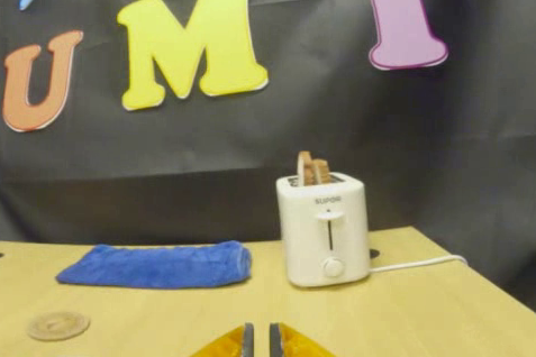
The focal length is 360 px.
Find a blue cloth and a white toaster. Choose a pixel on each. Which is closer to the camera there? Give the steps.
Blue cloth: at (161, 267), depth ≈ 59.4 cm
White toaster: at (321, 208), depth ≈ 48.7 cm
Depths: 48.7 < 59.4
Closer to the camera: white toaster
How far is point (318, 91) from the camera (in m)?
0.692
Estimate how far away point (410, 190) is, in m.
0.702
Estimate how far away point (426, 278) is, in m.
0.466
